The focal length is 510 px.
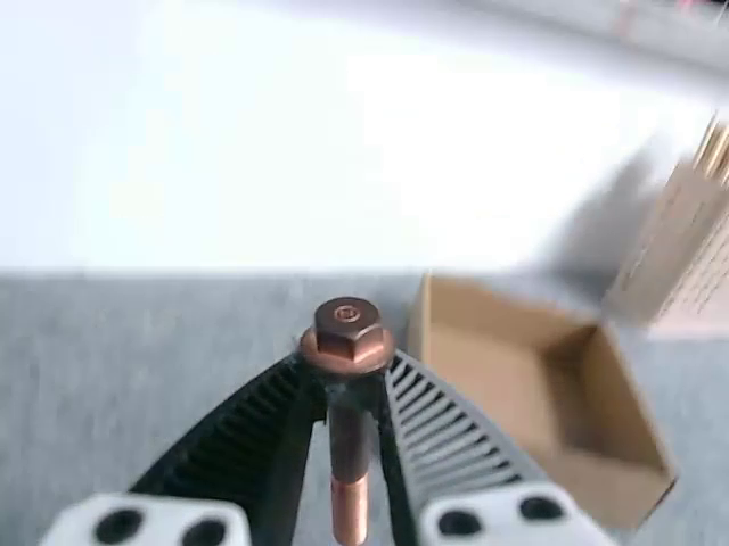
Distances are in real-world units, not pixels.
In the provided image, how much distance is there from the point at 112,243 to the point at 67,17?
0.155 m

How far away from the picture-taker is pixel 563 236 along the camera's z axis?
0.562m

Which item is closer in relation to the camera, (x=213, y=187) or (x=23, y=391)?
(x=23, y=391)

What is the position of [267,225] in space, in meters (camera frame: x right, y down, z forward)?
(-0.081, -0.039, 0.424)

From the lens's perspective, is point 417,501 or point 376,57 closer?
point 417,501

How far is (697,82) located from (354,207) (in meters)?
0.361

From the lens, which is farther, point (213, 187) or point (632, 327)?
point (632, 327)

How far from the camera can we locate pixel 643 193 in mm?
569

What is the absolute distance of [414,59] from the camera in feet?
1.279

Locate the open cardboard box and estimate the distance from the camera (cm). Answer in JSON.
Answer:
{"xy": [621, 398], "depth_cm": 35.7}

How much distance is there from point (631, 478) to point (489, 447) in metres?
0.239

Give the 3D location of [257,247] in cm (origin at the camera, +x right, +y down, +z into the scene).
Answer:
(-9.0, -2.1, 43.1)

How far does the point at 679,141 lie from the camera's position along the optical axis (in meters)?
0.540

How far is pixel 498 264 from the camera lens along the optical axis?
55.0 centimetres

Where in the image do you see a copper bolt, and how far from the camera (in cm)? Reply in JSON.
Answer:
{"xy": [347, 334], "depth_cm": 10.9}

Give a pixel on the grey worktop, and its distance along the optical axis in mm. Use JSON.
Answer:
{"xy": [138, 342], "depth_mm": 343}

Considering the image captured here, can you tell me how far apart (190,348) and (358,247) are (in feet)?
0.591

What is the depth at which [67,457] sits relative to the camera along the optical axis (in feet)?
0.878

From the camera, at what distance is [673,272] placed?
0.481m

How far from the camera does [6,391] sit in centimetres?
29.1
